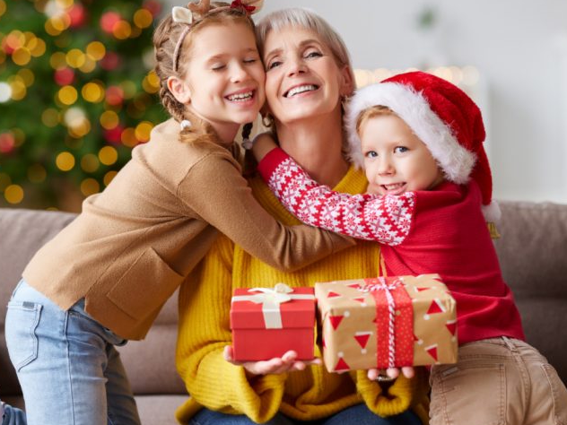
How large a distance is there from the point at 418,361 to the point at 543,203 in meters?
1.02

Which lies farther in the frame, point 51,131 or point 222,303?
point 51,131

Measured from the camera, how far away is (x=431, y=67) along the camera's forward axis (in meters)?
6.47

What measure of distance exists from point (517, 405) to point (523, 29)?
206 inches

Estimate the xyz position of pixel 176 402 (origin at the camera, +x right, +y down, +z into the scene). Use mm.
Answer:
(-285, 505, 2456)

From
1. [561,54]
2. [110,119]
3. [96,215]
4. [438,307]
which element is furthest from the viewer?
[561,54]

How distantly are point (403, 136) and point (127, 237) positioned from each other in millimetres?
623

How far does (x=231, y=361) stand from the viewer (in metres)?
1.77

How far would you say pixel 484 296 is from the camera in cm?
194

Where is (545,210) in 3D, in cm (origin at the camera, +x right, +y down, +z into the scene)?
(72, -1, 252)

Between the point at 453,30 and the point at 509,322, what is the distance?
494cm

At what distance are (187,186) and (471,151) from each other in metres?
0.62

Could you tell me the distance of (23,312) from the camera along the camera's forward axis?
6.49 feet

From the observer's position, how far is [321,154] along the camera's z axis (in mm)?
2110

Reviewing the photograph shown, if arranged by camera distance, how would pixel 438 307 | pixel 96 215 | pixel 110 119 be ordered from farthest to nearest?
pixel 110 119
pixel 96 215
pixel 438 307

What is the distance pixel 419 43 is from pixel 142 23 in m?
2.16

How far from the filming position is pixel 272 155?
2.07 metres

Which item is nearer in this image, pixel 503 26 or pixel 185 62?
pixel 185 62

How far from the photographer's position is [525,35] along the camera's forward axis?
6608 mm

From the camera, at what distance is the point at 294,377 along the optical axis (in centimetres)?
204

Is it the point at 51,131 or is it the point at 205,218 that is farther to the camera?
the point at 51,131

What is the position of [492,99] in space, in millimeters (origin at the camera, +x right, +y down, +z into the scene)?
(1519, -820, 6696)

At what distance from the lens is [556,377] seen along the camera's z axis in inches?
73.8
